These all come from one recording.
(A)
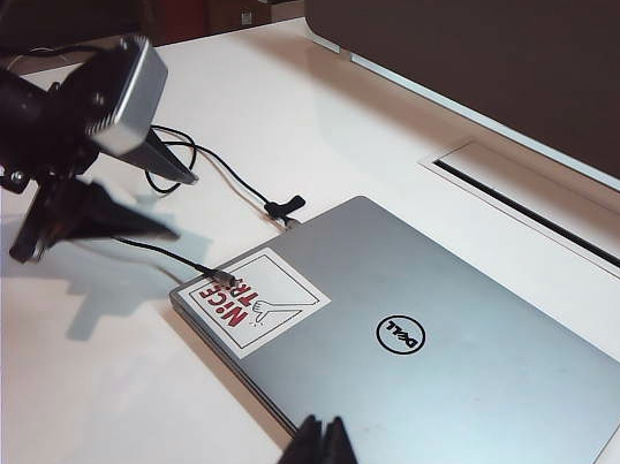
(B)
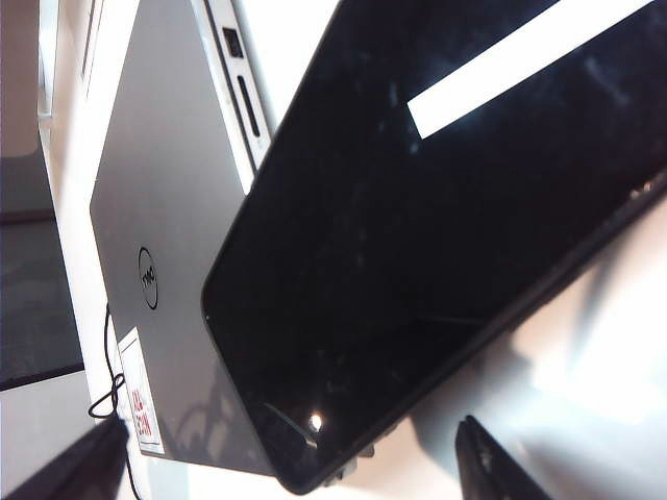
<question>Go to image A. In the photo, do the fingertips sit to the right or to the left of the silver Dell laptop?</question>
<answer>Left</answer>
